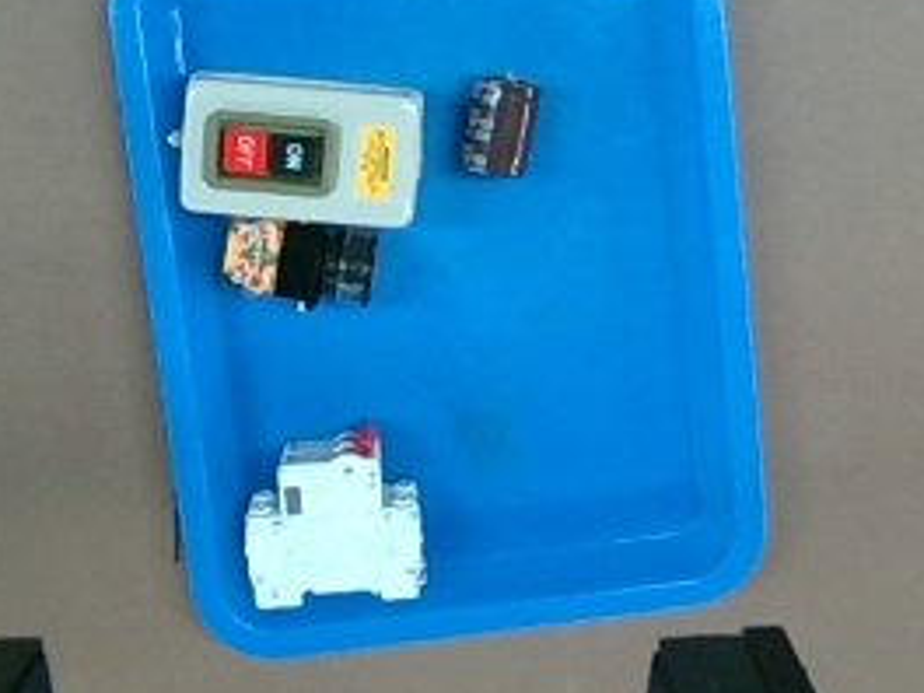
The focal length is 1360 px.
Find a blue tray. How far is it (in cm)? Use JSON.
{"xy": [148, 8], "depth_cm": 57.9}
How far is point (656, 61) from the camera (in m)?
0.615
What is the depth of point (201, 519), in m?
0.604
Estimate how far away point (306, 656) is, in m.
0.613
